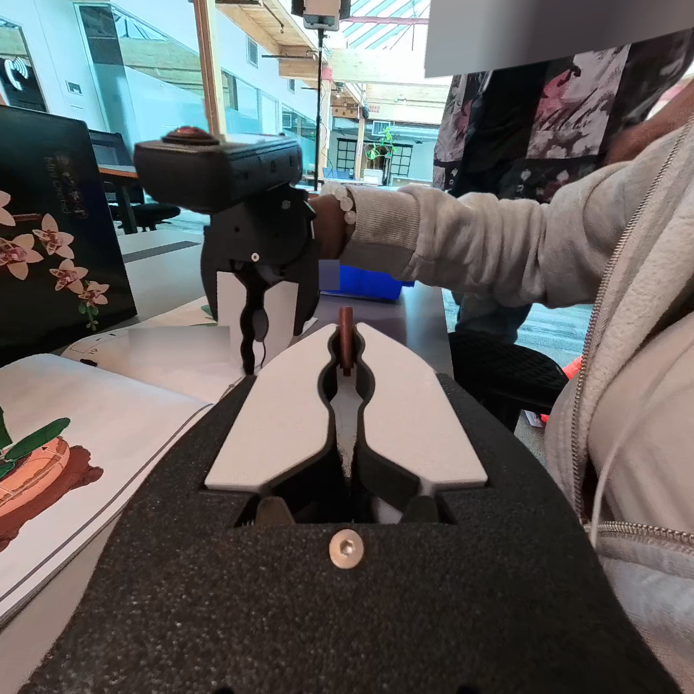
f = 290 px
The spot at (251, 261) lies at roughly 21.3 centimetres from the camera.
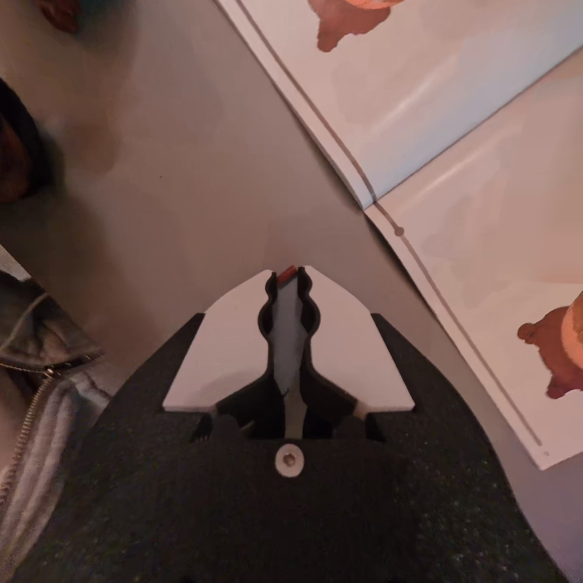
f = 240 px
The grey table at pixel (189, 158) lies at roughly 14.0 centimetres from the camera.
